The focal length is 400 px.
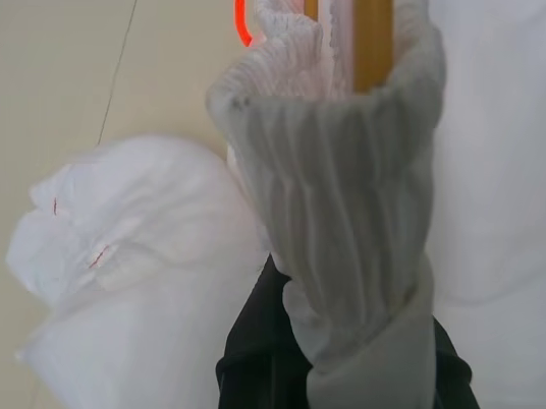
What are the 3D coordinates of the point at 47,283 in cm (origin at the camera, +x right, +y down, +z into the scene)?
(-12.5, 4.4, 22.5)

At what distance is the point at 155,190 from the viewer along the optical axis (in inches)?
8.12

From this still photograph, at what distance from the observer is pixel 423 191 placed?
0.066 m

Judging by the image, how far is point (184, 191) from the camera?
0.653 feet

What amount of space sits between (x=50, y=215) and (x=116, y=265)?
70 mm

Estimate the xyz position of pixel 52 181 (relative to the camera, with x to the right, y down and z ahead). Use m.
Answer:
(-0.131, -0.014, 0.241)

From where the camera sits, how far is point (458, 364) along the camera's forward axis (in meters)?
0.062

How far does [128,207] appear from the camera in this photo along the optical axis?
0.690 ft

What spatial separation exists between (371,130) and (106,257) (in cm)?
17.7

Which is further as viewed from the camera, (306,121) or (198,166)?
(198,166)

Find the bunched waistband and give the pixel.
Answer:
(338,221)

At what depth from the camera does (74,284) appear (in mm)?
209

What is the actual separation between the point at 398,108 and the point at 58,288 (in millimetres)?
217

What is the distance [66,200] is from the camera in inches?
9.12

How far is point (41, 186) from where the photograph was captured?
24.6 cm

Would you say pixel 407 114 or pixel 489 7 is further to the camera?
pixel 489 7

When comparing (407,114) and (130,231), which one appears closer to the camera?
(407,114)

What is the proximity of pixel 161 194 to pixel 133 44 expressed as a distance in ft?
0.487
